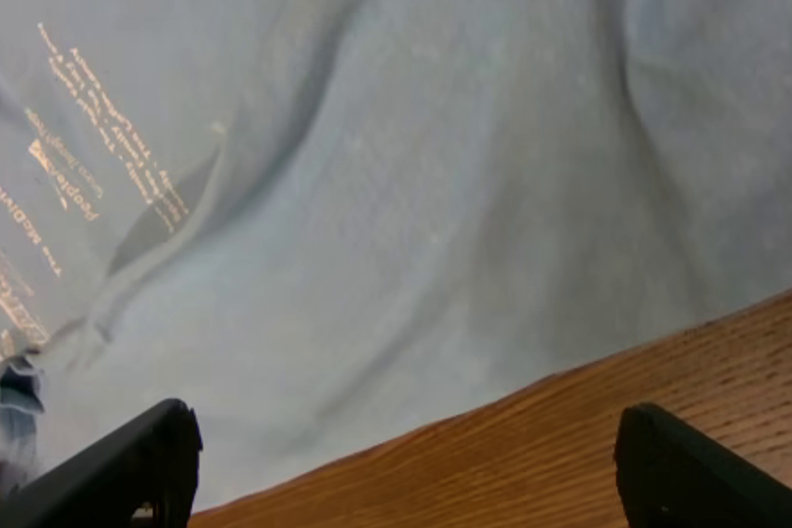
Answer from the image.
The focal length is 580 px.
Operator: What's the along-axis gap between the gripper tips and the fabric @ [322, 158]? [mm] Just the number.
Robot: 118
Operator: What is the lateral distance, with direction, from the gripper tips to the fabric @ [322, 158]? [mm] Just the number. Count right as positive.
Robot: -29
